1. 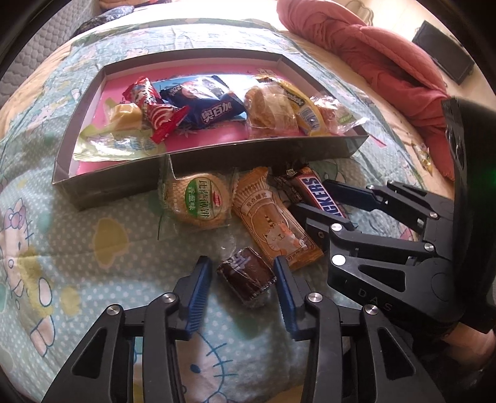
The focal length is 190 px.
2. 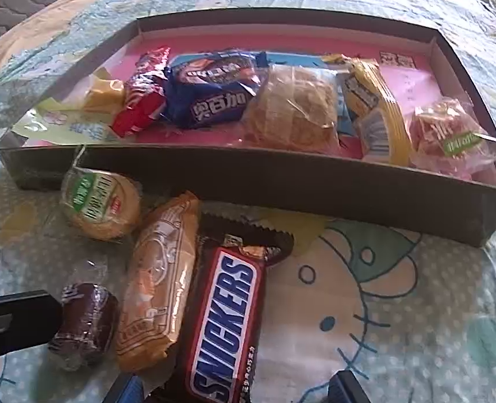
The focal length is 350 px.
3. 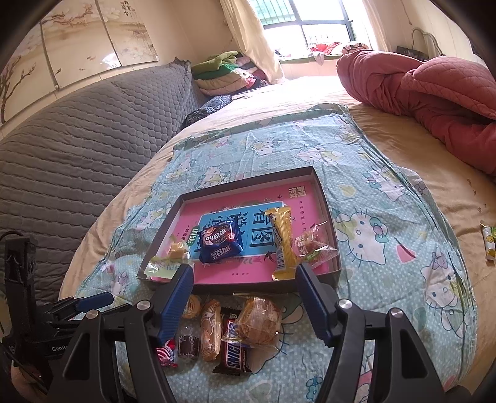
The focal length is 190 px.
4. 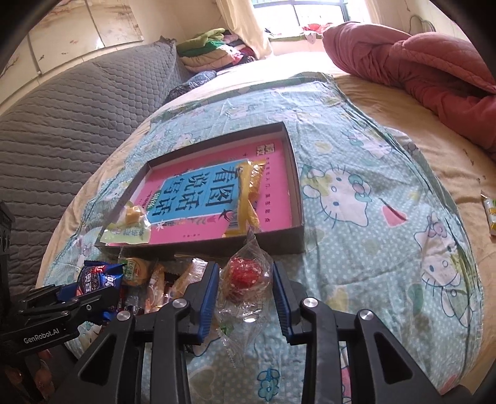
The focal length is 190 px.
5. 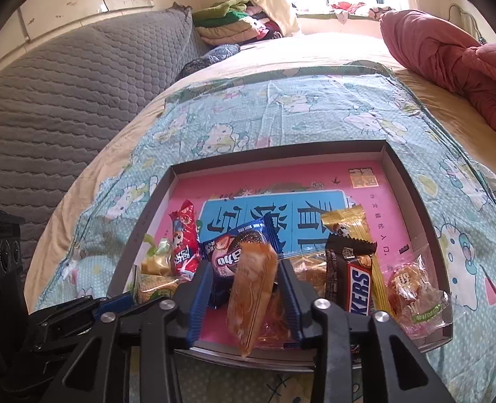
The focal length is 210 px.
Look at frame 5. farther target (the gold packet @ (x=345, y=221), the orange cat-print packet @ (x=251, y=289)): The gold packet.
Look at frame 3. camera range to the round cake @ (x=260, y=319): 173 mm.
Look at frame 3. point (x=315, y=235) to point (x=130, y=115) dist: 1068 mm.
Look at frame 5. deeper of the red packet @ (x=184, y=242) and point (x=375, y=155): Point (x=375, y=155).
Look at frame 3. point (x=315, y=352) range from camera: 151 mm.
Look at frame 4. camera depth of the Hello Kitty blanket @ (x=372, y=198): 187 mm.
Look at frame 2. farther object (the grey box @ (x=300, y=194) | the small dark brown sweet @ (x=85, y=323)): The grey box.
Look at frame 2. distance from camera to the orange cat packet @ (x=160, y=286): 128 mm.
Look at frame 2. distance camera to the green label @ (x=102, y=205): 154 mm.
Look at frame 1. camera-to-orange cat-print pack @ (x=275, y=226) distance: 121 mm.
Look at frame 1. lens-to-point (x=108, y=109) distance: 125 mm.
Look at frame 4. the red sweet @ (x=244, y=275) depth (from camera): 108 mm.
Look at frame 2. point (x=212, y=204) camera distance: 177 mm.
